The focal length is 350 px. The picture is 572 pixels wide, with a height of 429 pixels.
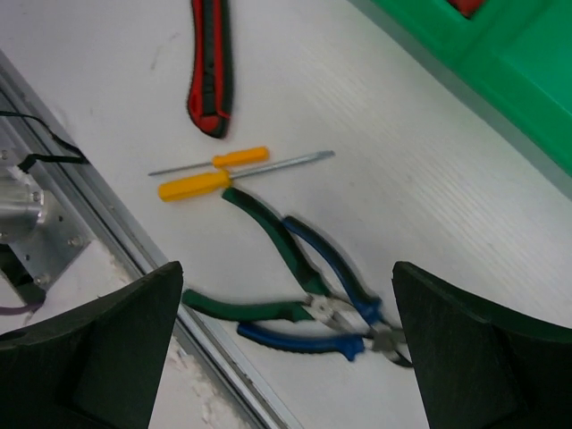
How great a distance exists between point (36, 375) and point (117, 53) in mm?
352

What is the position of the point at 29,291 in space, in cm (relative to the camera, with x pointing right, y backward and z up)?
(-27.4, -36.6, -7.9)

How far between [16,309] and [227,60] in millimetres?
340

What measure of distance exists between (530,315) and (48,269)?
430 millimetres

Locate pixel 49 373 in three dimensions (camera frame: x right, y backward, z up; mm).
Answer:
(-47, -68, -31)

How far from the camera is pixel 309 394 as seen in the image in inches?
11.81

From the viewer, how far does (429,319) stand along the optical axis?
0.111m

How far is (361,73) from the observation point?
0.281 metres

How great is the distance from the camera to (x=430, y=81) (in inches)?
10.57

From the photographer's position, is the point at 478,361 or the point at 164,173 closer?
the point at 478,361

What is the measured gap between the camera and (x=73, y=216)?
347 mm

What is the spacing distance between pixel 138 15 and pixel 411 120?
0.888 ft

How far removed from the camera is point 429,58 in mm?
268

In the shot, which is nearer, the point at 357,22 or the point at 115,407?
the point at 115,407

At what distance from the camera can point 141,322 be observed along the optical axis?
109mm

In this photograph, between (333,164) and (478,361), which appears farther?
(333,164)

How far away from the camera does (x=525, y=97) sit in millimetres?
219
